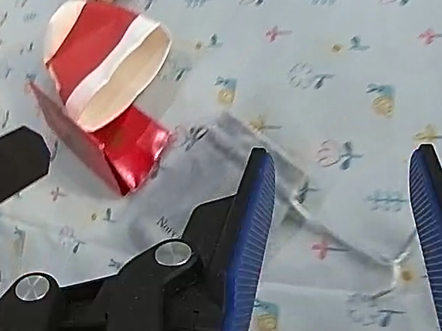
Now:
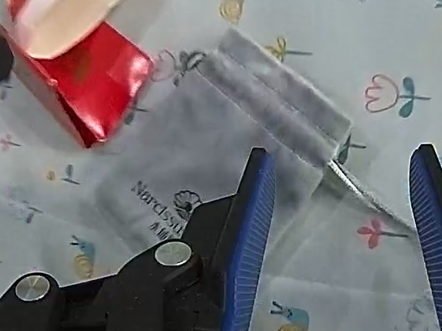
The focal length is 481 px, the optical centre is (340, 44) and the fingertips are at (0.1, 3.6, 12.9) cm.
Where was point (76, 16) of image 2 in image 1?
[112, 100]
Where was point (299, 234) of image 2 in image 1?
[273, 250]
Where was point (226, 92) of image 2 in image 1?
[222, 155]
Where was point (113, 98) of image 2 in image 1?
[141, 159]
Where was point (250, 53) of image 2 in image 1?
[238, 127]
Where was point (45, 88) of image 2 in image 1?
[91, 149]
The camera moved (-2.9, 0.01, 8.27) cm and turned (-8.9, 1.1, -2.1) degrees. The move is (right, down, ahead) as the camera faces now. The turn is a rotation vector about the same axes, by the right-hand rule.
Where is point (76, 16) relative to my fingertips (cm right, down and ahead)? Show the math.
Same point in image 1: (112, 100)
Lens distortion: too large to triangulate
Depth ≈ 21.0 cm
Right of the camera ≈ -13.0 cm
Down from the camera ≈ -1.4 cm
From the fingertips = (right, down, depth) - fingertips = (-13.0, -1.4, 21.0) - (0.1, 3.6, 12.9) = (-13.1, -5.0, 8.1) cm
Between the fingers? no
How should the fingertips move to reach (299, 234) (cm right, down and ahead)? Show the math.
Same point in image 1: (273, 250)
Lens distortion: too large to triangulate
Depth ≈ 16.8 cm
Right of the camera ≈ -1.5 cm
Down from the camera ≈ 7.0 cm
From the fingertips = (right, down, depth) - fingertips = (-1.5, 7.0, 16.8) - (0.1, 3.6, 12.9) = (-1.6, 3.4, 3.9) cm
Between the fingers? no
